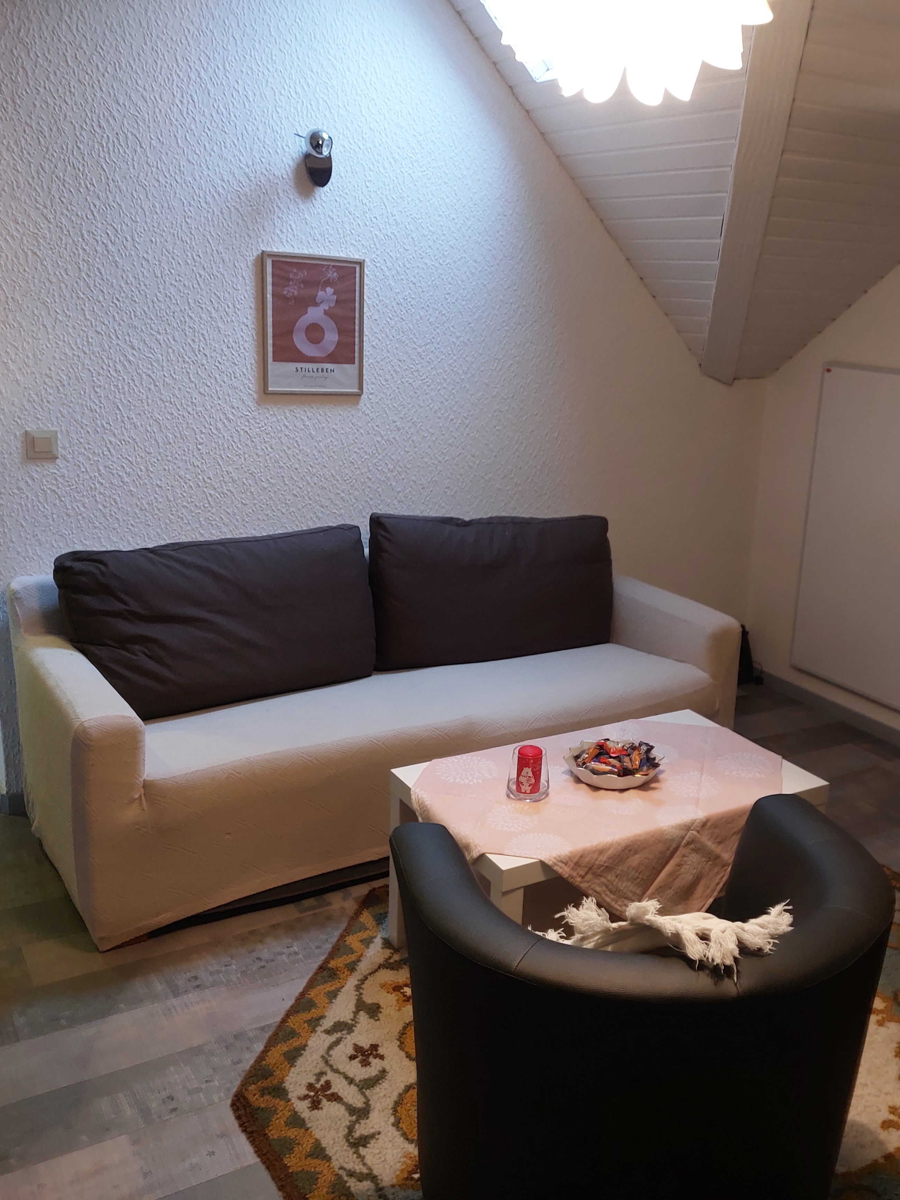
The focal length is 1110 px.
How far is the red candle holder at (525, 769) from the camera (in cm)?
253.2
